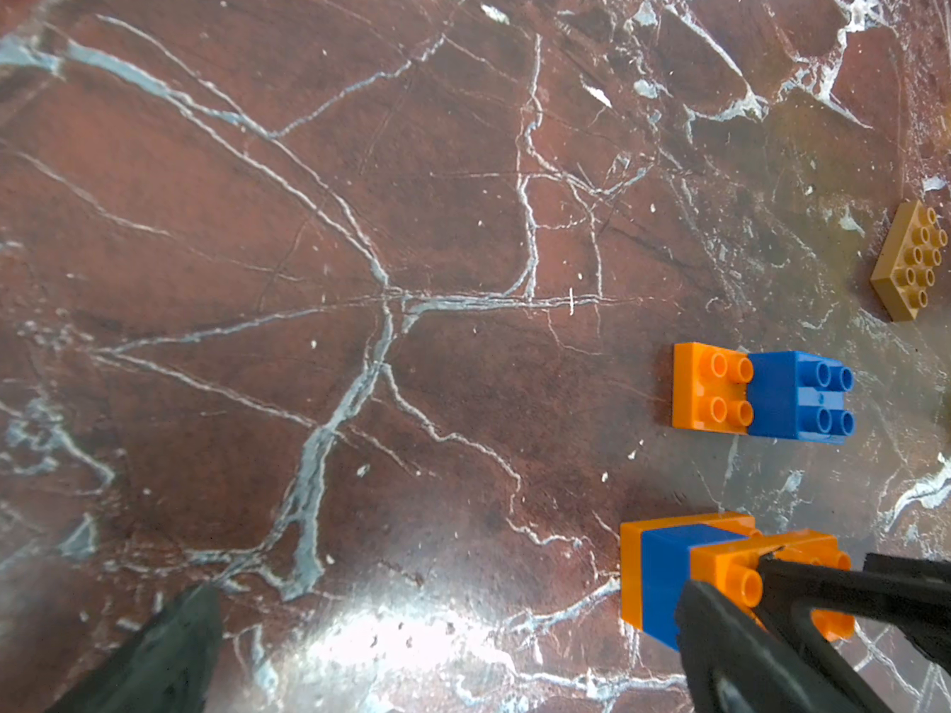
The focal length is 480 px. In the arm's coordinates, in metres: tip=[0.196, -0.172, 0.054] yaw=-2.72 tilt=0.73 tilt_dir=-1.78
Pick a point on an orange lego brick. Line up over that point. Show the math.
Orange lego brick: pixel (714, 372)
Spot straight below the gripper: (371, 540)
Error right in the image: about 0.130 m
Error up in the image: about 0.045 m
Image right, in the arm's axes = (cos(yaw), sin(yaw)) = (cos(-2.72), sin(-2.72)) = (-0.912, -0.409)
Image up, in the arm's axes = (-sin(yaw), cos(yaw)) = (0.409, -0.912)
Move = error right * image right + error up * image up = 0.130 * (-0.912, -0.409) + 0.045 * (0.409, -0.912) = (-0.100, -0.094) m
Target = tip + move = (0.196, -0.172) + (-0.100, -0.094) = (0.096, -0.266) m
Distance to move = sqrt((-0.100)^2 + (-0.094)^2) = 0.137 m
Lined up before moving (within 0.02 m)? 0.137 >= 0.02, so no
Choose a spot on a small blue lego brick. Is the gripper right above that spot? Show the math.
Small blue lego brick: pixel (794, 393)
Spot straight below the gripper: (371, 540)
Error right in the image: about 0.156 m
Error up in the image: about 0.037 m
Image right, in the arm's axes = (cos(yaw), sin(yaw)) = (cos(-2.72), sin(-2.72)) = (-0.912, -0.409)
Image up, in the arm's axes = (-sin(yaw), cos(yaw)) = (0.409, -0.912)
Move = error right * image right + error up * image up = 0.156 * (-0.912, -0.409) + 0.037 * (0.409, -0.912) = (-0.127, -0.098) m
Target = tip + move = (0.196, -0.172) + (-0.127, -0.098) = (0.069, -0.270) m
Distance to move = sqrt((-0.127)^2 + (-0.098)^2) = 0.160 m
Lined up (within 0.02 m)? 0.160 >= 0.02, so no
